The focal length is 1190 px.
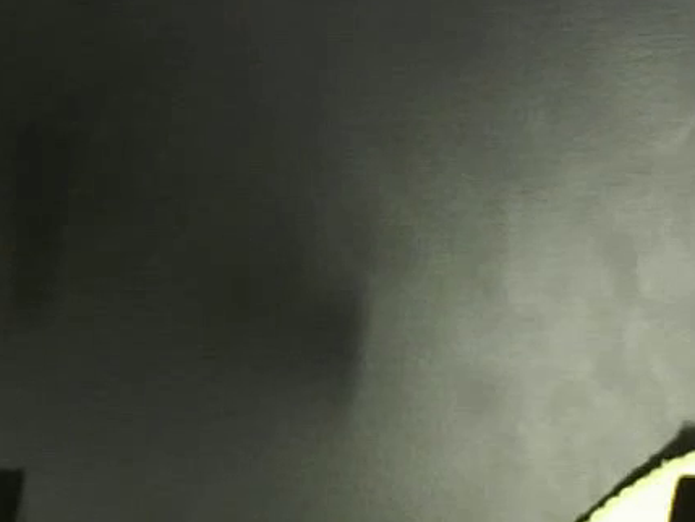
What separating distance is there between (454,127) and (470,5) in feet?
0.065

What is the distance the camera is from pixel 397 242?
0.212 metres

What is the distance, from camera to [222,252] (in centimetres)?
20.3

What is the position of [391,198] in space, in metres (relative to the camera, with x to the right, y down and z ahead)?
(0.007, -0.011, 0.210)

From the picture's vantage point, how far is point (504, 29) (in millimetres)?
210

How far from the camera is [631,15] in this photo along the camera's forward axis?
0.707ft

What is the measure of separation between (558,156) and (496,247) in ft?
0.060

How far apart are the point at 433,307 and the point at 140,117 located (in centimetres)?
6.2

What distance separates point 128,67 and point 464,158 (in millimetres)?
60

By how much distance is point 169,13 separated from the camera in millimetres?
193

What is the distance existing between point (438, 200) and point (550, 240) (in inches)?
0.86

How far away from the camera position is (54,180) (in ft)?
0.631

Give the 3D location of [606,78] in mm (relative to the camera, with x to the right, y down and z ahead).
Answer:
(43, -31, 216)

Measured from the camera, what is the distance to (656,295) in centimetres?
22.7

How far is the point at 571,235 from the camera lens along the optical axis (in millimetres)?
220

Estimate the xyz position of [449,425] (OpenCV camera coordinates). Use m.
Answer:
(0.018, 0.030, 0.221)

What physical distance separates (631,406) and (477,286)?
3.9 centimetres

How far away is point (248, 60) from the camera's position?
0.198m
